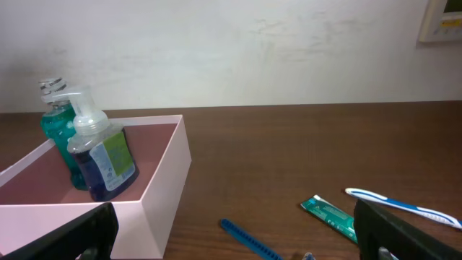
- Moving the toothpaste tube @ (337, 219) away from the photo's centre by pulling: which side is the puller on, left or right?
a: right
b: left
- a
- If someone slid the toothpaste tube farther out on the gripper's same side, would it move right or left as seen by the camera?
a: left
b: right
- b
